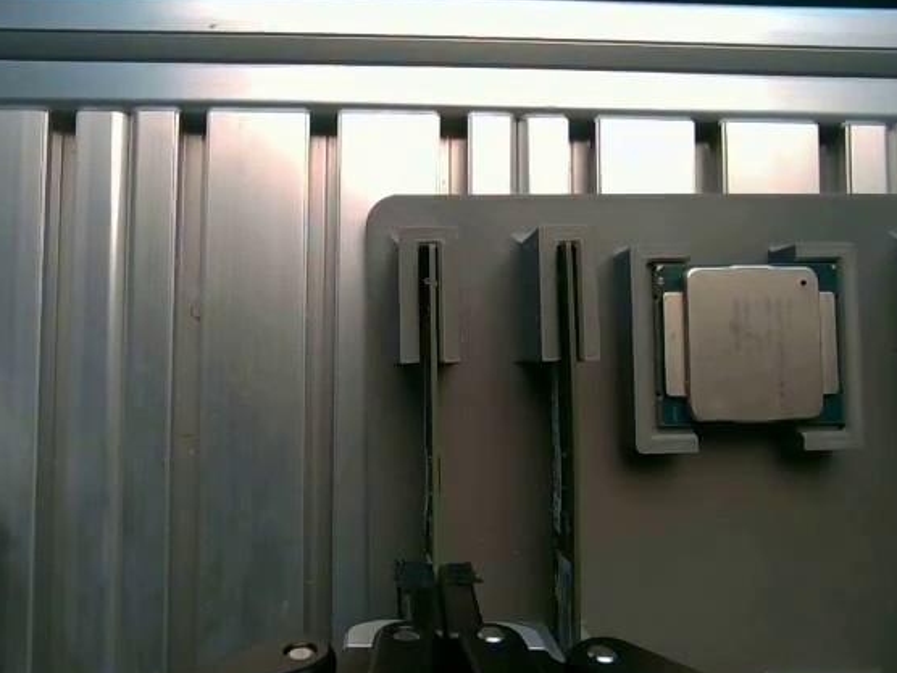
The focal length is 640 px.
[request] Please check if the square silver processor at <752, 317>'s width goes beyond 2 centimetres. Write 1 for yes and 0 for no.
[reply] 1
